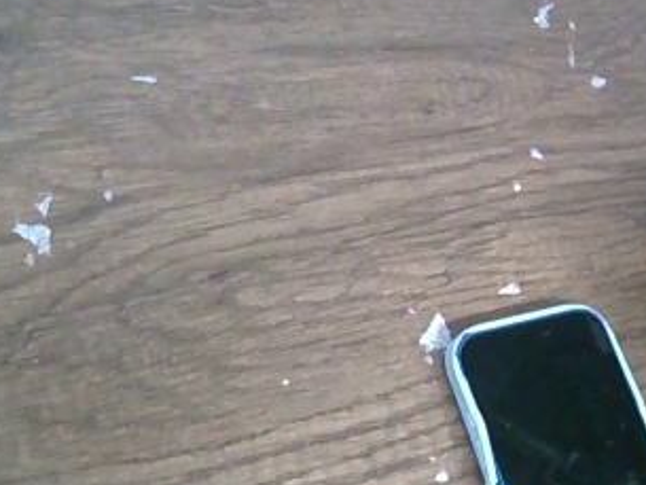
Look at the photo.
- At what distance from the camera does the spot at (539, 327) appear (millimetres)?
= 341
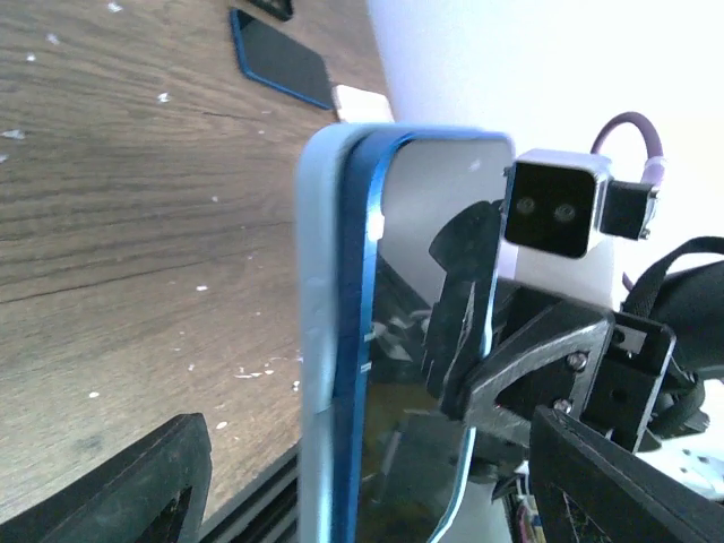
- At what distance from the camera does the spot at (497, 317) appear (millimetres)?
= 194
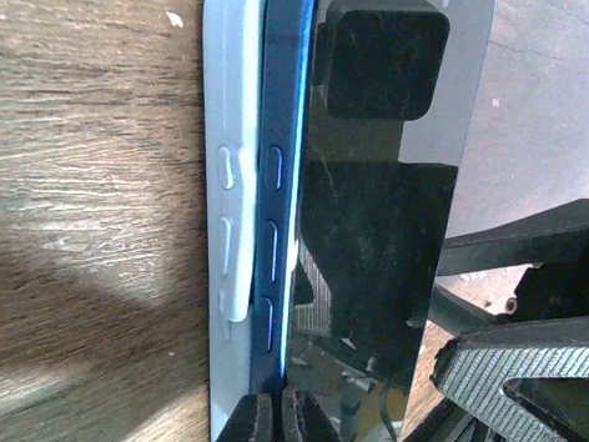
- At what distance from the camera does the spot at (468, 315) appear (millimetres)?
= 162
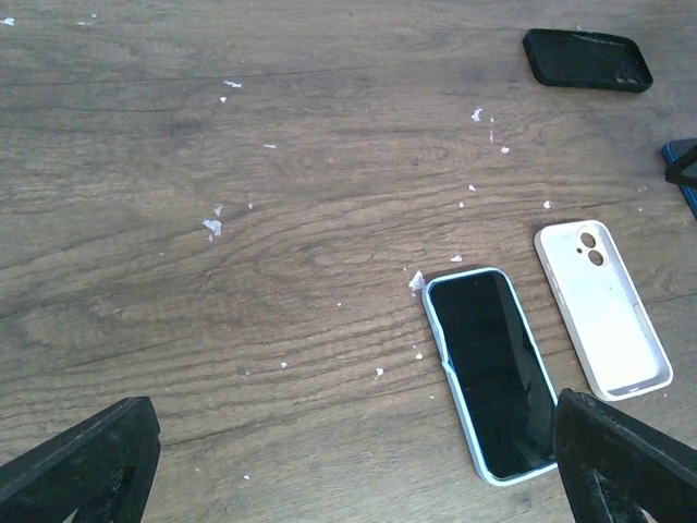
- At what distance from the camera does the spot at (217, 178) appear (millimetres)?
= 337
